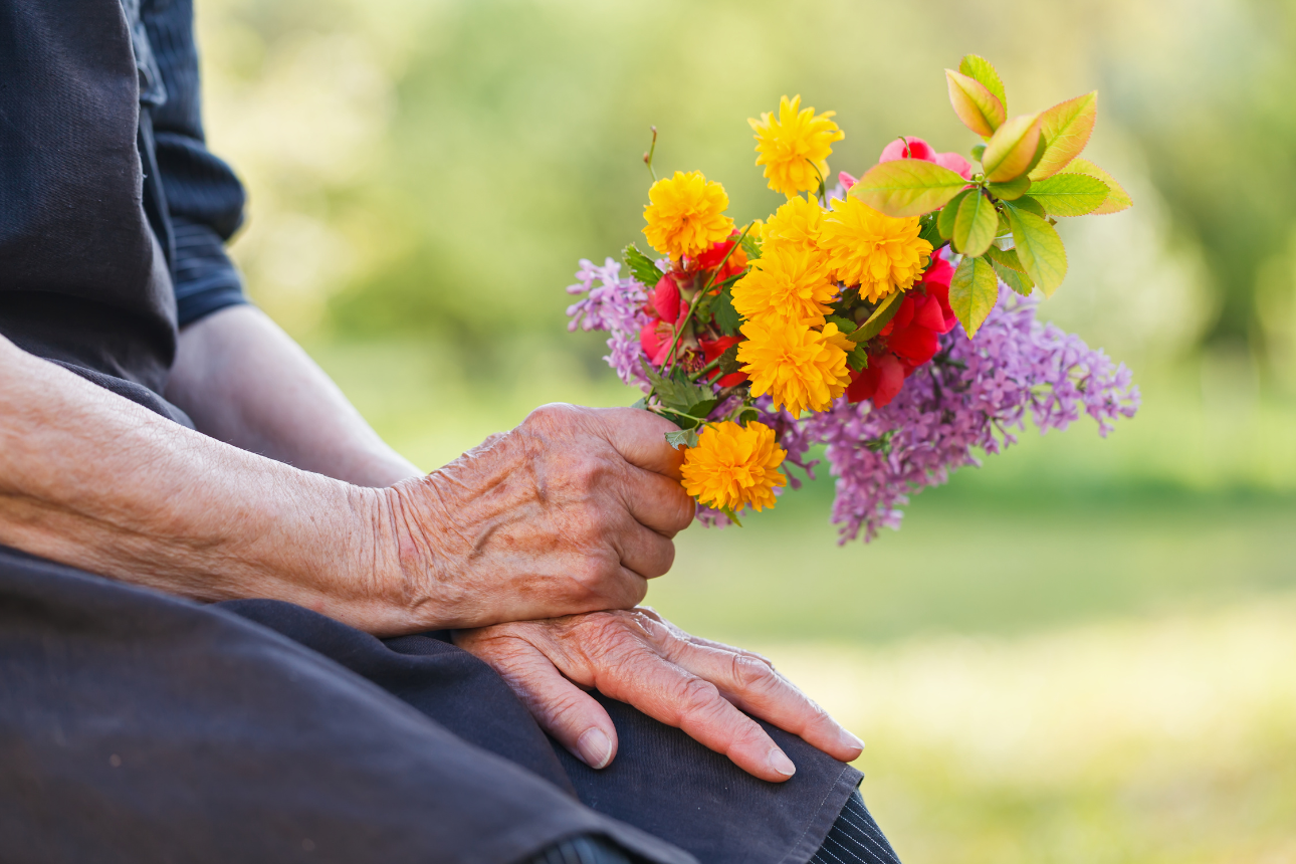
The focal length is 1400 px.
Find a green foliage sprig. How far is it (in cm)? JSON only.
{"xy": [1001, 192], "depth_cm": 46.3}
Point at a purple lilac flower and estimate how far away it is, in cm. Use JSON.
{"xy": [965, 411], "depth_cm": 54.8}
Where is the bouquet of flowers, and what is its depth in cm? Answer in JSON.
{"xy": [863, 307], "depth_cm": 49.9}
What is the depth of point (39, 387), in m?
0.432
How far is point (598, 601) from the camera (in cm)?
50.5
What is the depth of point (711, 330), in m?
0.516
